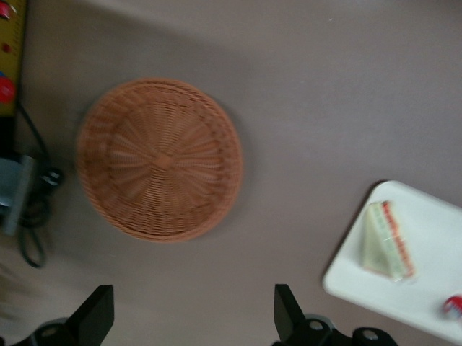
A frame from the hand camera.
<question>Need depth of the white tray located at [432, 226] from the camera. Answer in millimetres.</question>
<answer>563 mm</answer>
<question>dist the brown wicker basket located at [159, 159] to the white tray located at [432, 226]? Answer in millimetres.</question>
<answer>560 mm</answer>
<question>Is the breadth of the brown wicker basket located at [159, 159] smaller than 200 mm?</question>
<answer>no</answer>
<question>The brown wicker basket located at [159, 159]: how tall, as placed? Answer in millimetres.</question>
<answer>51 mm</answer>
